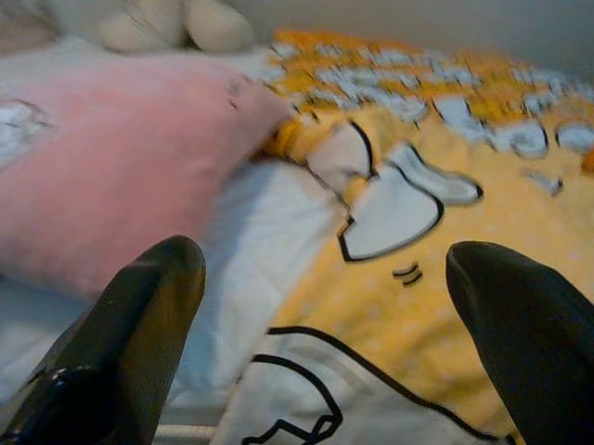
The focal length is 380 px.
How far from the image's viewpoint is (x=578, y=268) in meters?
0.300

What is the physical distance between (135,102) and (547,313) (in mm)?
359

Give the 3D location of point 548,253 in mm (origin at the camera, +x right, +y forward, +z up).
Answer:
(207, 308, -27)

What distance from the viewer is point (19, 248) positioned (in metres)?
0.264

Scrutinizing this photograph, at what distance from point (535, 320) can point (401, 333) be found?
0.804 feet

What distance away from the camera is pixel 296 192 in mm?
456

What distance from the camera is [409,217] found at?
354 millimetres

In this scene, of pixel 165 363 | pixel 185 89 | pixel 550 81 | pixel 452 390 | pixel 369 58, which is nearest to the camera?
pixel 165 363

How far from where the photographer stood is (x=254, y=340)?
316 millimetres

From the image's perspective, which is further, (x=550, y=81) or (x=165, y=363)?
(x=550, y=81)

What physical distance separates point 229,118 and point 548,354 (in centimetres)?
37.2

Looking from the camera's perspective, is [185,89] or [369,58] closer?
[185,89]

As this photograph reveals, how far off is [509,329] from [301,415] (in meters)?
0.264

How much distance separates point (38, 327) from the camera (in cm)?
32.7

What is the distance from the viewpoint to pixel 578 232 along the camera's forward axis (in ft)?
1.083

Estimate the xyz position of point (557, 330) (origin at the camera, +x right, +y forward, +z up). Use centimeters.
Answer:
(4.5, 6.5, -1.9)

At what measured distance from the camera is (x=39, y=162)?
0.914ft

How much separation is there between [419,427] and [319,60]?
0.969 m

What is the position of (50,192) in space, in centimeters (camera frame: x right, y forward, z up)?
(-17.7, 27.0, 2.1)

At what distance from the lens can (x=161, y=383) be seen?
73 mm

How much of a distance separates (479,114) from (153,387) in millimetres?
749

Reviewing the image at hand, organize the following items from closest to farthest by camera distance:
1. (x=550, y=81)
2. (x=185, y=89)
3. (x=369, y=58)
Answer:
(x=185, y=89) < (x=550, y=81) < (x=369, y=58)
